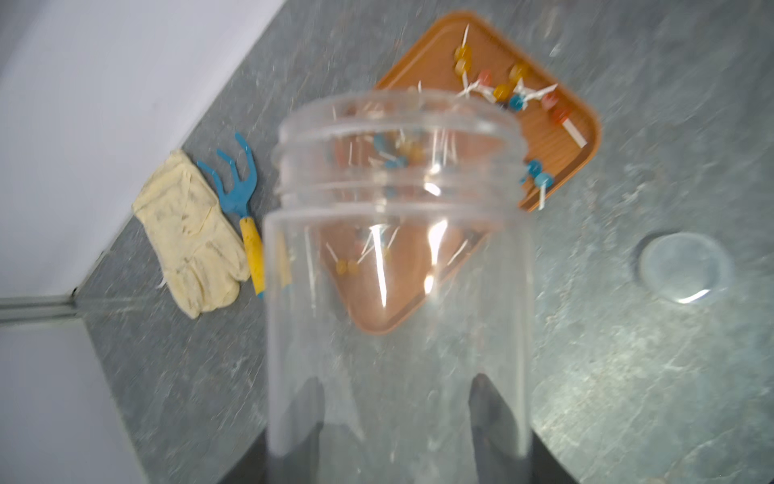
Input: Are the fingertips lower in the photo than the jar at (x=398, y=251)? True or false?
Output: true
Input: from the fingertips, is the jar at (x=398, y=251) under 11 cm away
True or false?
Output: true
